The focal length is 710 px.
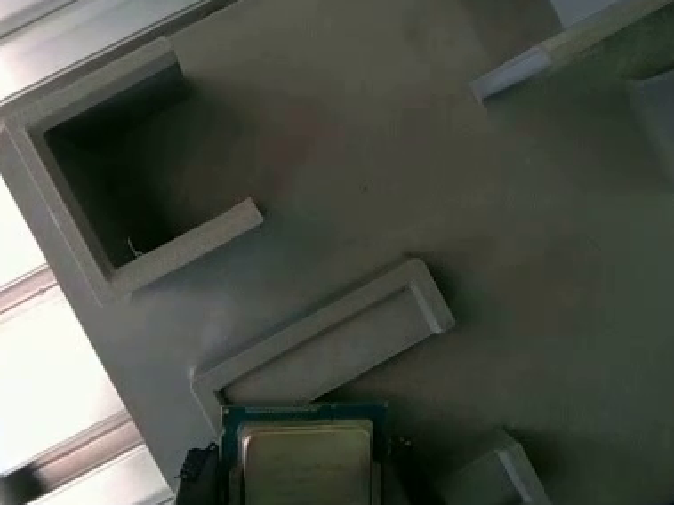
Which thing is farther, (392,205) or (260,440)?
(392,205)

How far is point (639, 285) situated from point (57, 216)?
0.134 metres

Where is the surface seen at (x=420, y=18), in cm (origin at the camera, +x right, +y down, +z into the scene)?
(2.0, -5.5, 16.5)

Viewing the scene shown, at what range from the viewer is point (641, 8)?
0.133 meters

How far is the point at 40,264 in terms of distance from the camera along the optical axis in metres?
0.160

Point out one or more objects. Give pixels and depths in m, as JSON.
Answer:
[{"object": "tray", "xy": [491, 210], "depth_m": 0.169}, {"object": "cpu", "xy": [304, 493], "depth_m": 0.148}]

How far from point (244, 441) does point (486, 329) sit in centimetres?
6.3

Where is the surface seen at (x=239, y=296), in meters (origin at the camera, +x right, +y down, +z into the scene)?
(-0.022, 0.010, 0.161)

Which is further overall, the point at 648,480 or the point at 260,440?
the point at 648,480

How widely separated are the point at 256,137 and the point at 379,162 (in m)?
0.029

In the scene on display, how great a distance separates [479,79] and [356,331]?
0.064m

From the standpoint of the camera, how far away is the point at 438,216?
0.549 ft

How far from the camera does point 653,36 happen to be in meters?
0.174

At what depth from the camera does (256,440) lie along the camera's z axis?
0.145 metres

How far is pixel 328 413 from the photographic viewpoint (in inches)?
6.10

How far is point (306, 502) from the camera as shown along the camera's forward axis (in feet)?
0.485

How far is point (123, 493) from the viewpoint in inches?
6.54
